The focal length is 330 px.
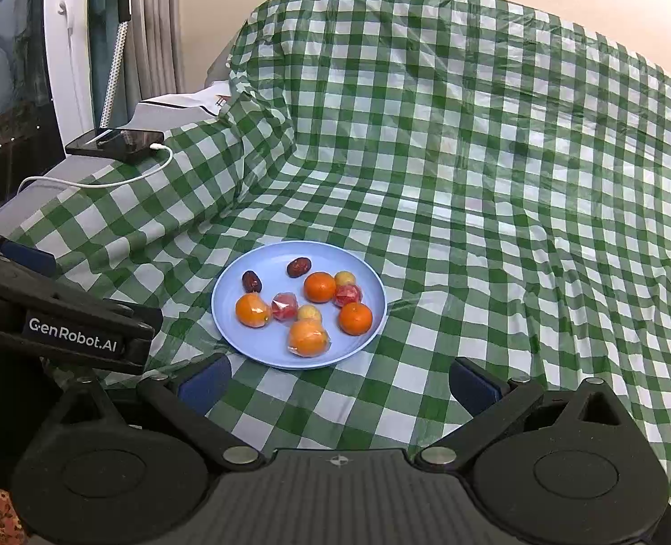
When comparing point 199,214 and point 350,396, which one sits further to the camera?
point 199,214

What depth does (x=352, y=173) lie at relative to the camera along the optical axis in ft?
2.12

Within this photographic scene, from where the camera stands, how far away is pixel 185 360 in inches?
12.03

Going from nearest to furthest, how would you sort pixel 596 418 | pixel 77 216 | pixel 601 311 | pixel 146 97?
1. pixel 596 418
2. pixel 77 216
3. pixel 601 311
4. pixel 146 97

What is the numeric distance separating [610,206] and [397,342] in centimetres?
55.5

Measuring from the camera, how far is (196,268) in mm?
425

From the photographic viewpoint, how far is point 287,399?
299 mm

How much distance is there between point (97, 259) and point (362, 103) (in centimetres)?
55.1

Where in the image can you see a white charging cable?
(119, 183)

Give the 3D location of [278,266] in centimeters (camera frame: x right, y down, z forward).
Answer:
(-7.4, -0.8, 43.5)

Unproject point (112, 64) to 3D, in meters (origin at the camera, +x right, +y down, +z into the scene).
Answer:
(-0.529, -0.496, 0.548)

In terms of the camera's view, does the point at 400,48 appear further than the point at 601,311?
Yes

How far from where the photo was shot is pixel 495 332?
366 millimetres

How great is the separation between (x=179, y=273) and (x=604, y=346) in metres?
0.56

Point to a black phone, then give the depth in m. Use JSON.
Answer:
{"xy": [116, 144], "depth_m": 0.362}

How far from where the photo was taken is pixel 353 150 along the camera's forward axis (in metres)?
0.64

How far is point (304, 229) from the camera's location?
1.624 feet

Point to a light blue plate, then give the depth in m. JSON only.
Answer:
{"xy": [262, 353], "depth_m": 0.333}

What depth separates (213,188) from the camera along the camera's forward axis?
1.568ft

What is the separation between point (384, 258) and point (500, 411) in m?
0.41
